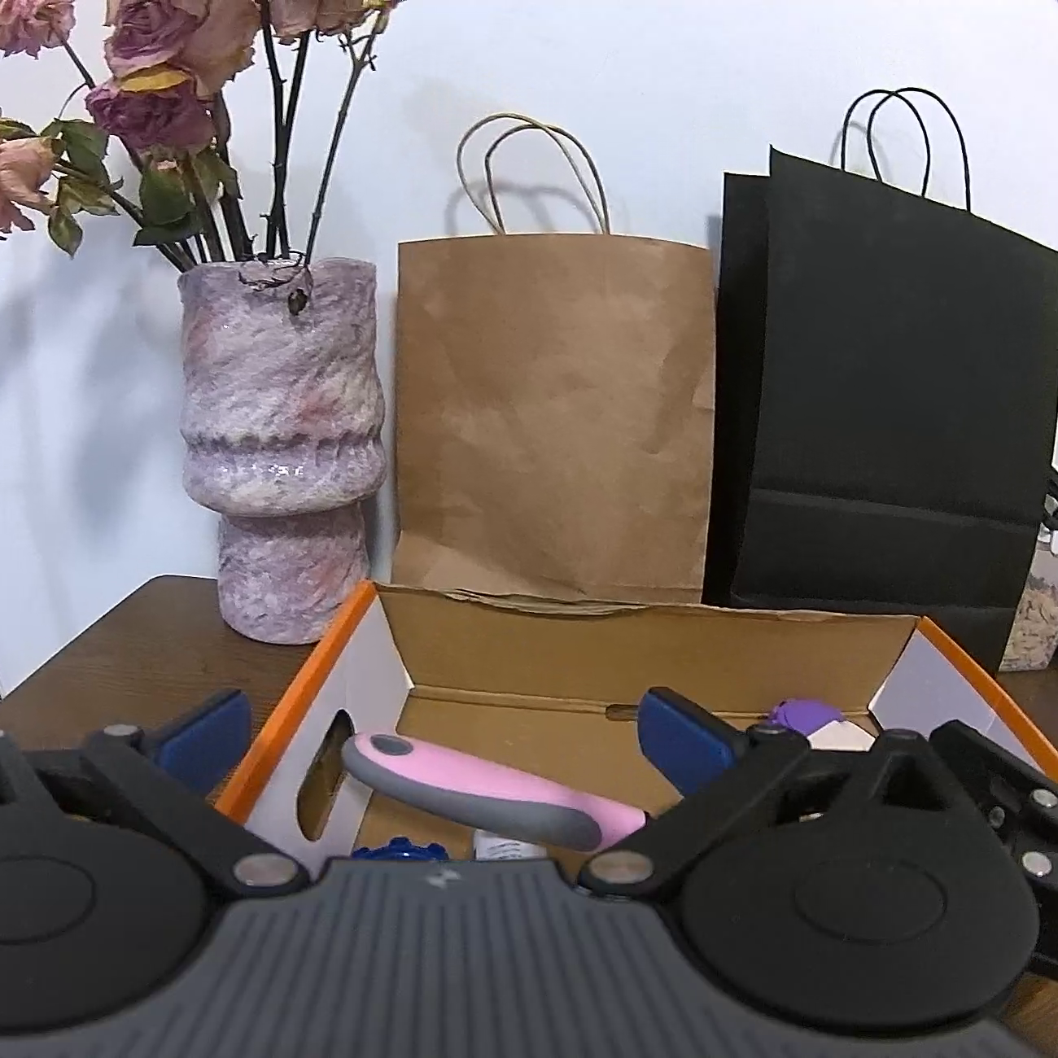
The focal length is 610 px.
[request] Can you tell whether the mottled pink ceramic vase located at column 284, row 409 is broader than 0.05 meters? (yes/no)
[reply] yes
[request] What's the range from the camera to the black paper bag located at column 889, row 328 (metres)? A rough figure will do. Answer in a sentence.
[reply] The estimated depth of the black paper bag located at column 889, row 328 from the camera is 0.26 meters.
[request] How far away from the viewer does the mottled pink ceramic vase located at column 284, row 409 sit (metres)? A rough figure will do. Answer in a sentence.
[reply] The scene depth at the mottled pink ceramic vase located at column 284, row 409 is 0.32 meters.
